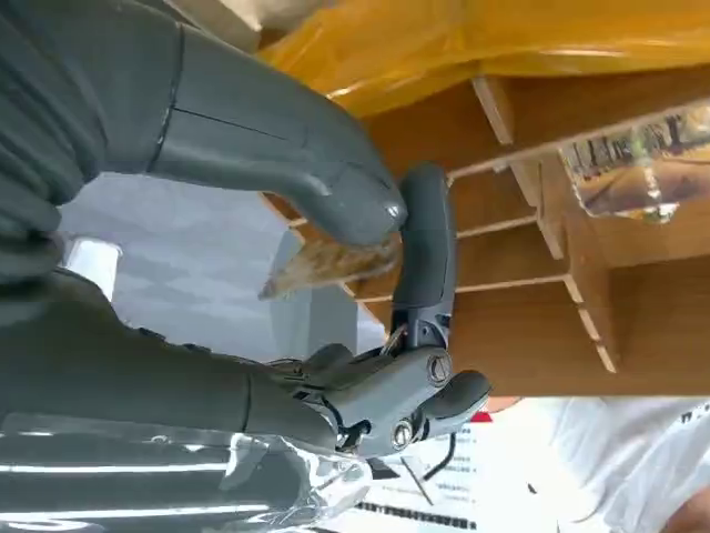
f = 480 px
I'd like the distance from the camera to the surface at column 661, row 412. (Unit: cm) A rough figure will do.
67
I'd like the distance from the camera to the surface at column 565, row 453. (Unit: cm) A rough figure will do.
66
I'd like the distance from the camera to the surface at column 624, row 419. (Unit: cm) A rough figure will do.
67
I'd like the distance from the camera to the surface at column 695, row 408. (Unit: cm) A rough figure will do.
67
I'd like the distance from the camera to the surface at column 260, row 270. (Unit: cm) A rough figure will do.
269
